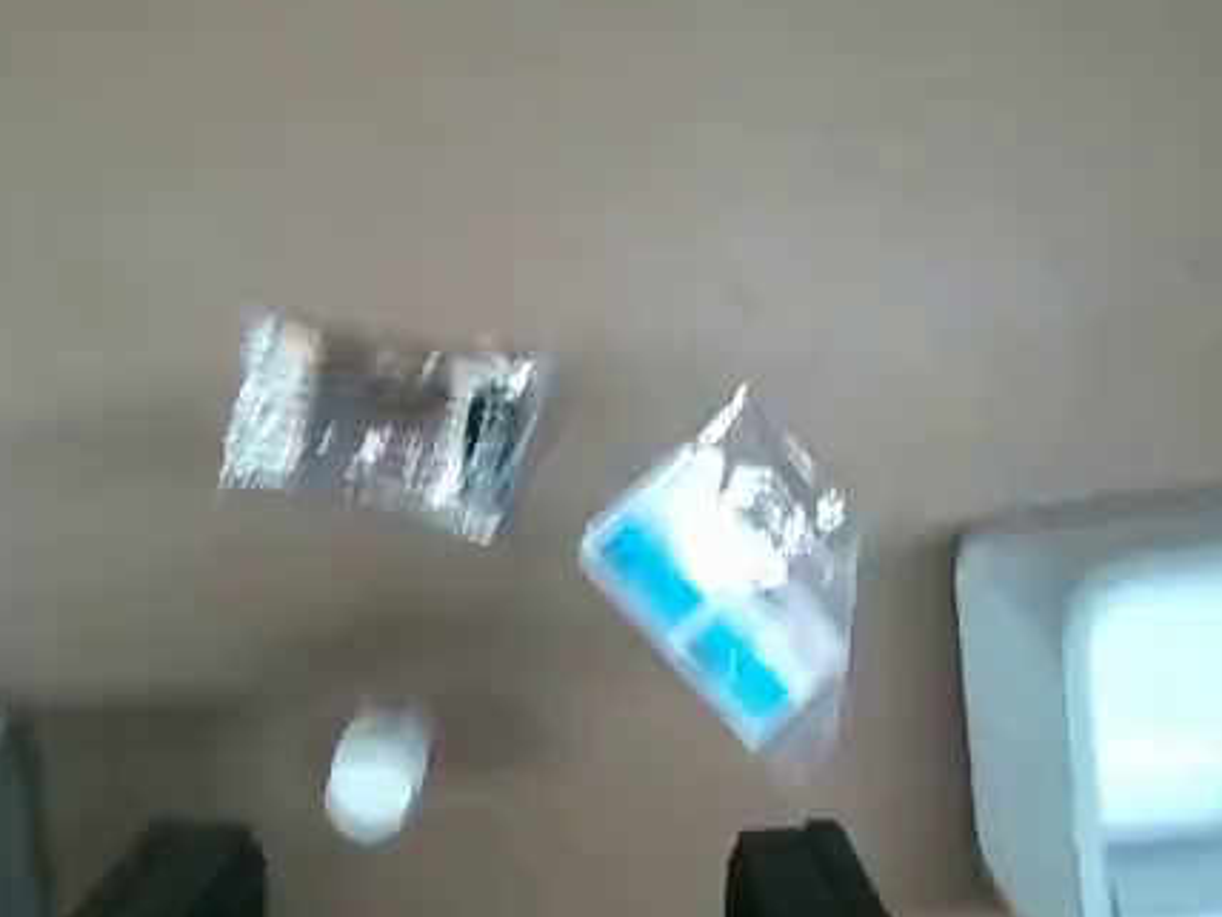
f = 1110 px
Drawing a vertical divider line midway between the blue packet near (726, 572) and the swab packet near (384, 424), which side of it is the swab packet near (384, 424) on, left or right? Left
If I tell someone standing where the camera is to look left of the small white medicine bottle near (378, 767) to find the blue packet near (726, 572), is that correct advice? No
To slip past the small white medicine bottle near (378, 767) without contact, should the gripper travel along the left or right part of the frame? Right
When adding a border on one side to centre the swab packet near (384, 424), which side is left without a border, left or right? Right
